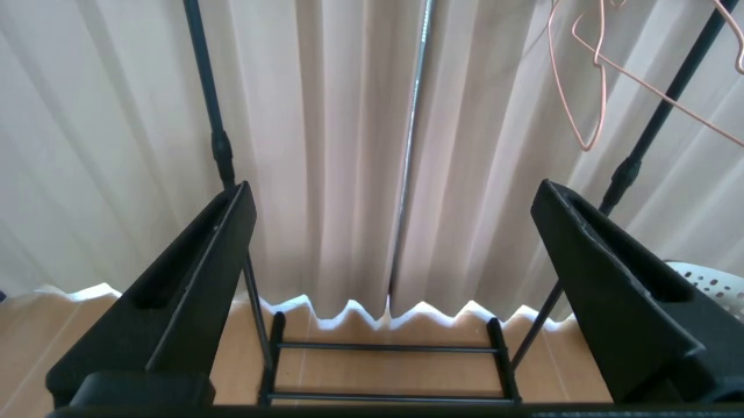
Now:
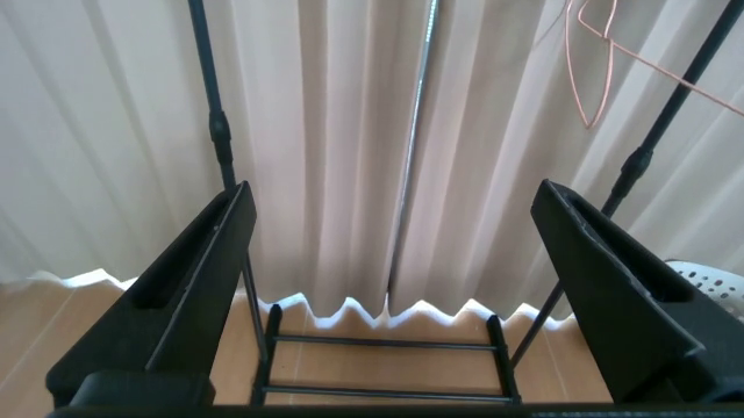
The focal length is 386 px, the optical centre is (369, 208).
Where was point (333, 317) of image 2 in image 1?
[335, 319]
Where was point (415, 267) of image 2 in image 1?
[416, 268]
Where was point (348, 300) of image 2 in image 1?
[350, 302]
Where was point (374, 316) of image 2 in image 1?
[376, 318]
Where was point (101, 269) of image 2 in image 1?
[105, 283]
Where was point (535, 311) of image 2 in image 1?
[534, 313]
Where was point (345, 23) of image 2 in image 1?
[340, 42]
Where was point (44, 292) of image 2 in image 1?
[51, 305]
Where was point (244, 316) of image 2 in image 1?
[248, 323]
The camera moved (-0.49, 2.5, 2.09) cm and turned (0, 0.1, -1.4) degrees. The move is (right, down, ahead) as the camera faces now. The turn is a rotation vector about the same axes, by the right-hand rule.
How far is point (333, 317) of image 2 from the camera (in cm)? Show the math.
Match in image 1: (335, 319)
Lens distortion: small
Corrected for the turn = (335, 319) rotated by (0, -0.1, 1.4) degrees = (332, 318)
Shift in x = 332 - 333 = -1 px, too small to triangulate
Depth ~ 136.6 cm
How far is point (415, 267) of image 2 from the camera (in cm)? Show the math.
Match in image 1: (416, 268)
Lens distortion: small
Corrected for the turn = (416, 268) rotated by (0, -0.1, 1.4) degrees = (414, 269)
Shift in y = 269 - 267 = 2 px, too small to triangulate
Depth ~ 119.7 cm
